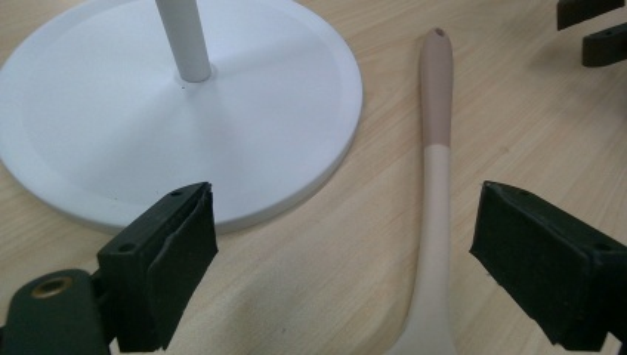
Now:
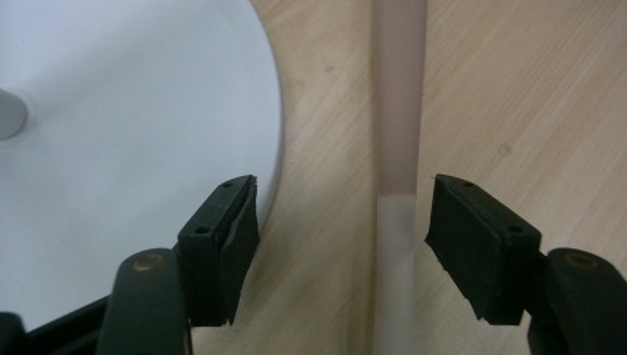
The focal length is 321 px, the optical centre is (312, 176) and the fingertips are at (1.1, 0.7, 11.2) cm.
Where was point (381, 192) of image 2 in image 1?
[428, 144]
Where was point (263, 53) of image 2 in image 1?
[353, 68]
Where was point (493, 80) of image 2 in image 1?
[494, 112]
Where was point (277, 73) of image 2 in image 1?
[360, 79]
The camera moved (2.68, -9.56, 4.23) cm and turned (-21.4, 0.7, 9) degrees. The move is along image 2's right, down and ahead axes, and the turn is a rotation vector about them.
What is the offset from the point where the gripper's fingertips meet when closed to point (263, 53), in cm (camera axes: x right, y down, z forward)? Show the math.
In image 1: (353, 68)
Lens distortion: small
Without the rotation = (353, 68) rotated by (21.4, -0.7, -9) degrees = (326, -99)
Shift in y = -99 − 53 = -152 px
Pixels from centre = -99 − 176 = -275 px
Depth = (focal length × move down − pixels from centre × move ahead) ÷ shift = (321 × (-9.56) − (-275) × 4.23) ÷ (-152) = (-3068.76 − (-1163.25)) ÷ (-152) = -1905.51 ÷ (-152) = 12.5 cm
Right of the camera = (x − centre x) × depth ÷ focal length = (263 − 312) × 12.5 ÷ 321 = -1.9 cm
Down from the camera = (y − centre y) × depth ÷ focal length = (53 − 176) × 12.5 ÷ 321 = -4.8 cm
From the fingertips = (right, down, depth) − fingertips = (-1.9, -4.8, 12.5) − (1.1, 0.7, 11.2) = (-3.0, -5.5, 1.3) cm
If I closed now, would that point be between the fingertips? no
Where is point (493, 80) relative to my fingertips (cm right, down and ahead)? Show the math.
In image 1: (494, 112)
Lens distortion: small
Without the rotation = (494, 112) rotated by (21.4, -0.7, -9) degrees = (497, -64)
Shift in y = -64 − 80 = -144 px
Pixels from centre = -64 − 176 = -240 px
Depth = (focal length × move down − pixels from centre × move ahead) ÷ shift = (321 × (-9.56) − (-240) × 4.23) ÷ (-144) = (-3068.76 − (-1015.2)) ÷ (-144) = -2053.56 ÷ (-144) = 14.3 cm
Right of the camera = (x − centre x) × depth ÷ focal length = (493 − 312) × 14.3 ÷ 321 = 8.1 cm
Down from the camera = (y − centre y) × depth ÷ focal length = (80 − 176) × 14.3 ÷ 321 = -4.3 cm
From the fingertips = (right, down, depth) − fingertips = (8.1, -4.3, 14.3) − (1.1, 0.7, 11.2) = (7.0, -5.0, 3.1) cm
If I closed now, would that point be between the fingertips? no
